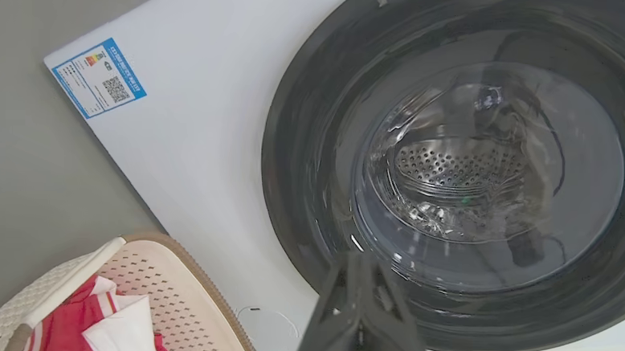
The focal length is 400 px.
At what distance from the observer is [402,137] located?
1.520 feet

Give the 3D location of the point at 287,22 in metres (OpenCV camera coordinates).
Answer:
(-0.024, -0.152, 0.404)

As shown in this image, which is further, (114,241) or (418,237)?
(418,237)

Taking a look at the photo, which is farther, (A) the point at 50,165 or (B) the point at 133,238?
(A) the point at 50,165

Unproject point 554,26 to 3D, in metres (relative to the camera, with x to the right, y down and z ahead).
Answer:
(0.208, -0.130, 0.320)

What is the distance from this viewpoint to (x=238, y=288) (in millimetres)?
650

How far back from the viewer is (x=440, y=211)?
1.660ft

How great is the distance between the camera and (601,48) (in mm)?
317

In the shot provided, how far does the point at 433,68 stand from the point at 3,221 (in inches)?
19.32

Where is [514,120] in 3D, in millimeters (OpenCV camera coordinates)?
(223, -62, 415)

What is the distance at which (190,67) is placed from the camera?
46.7 cm

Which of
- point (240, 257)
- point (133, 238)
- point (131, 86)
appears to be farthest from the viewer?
point (240, 257)

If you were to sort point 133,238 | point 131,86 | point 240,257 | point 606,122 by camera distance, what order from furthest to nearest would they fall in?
point 240,257 → point 131,86 → point 133,238 → point 606,122

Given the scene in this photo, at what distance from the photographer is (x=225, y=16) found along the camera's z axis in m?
0.423

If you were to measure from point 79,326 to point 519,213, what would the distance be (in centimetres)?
52.1

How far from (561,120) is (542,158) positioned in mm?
54

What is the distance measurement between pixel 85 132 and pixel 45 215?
12.8 centimetres

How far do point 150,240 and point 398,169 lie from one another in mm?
298

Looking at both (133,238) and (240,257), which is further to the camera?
(240,257)

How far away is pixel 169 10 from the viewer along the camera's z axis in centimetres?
44.1

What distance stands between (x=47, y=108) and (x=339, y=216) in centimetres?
39.0

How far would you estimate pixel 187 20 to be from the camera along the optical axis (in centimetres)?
43.9

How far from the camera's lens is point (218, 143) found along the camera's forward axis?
0.508 m
